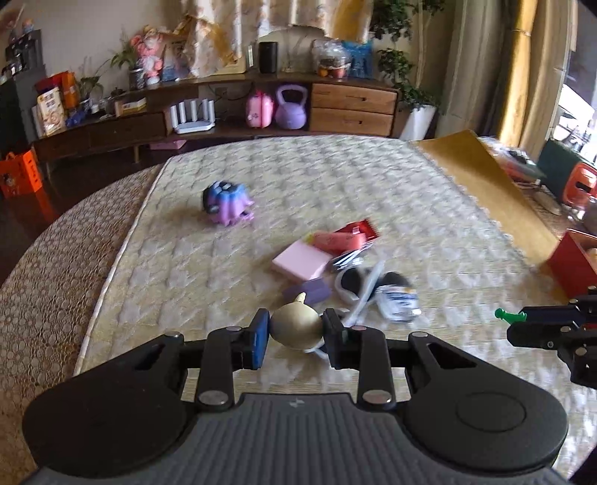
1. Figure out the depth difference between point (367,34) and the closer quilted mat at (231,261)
approximately 3.2 ft
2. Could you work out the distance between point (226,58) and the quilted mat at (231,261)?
approximately 5.3 ft
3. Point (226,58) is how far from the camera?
approximately 4.5 ft
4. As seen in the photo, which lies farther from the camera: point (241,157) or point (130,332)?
point (241,157)
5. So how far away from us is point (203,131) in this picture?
approximately 5.0 ft
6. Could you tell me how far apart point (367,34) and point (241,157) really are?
approximately 4.7 ft
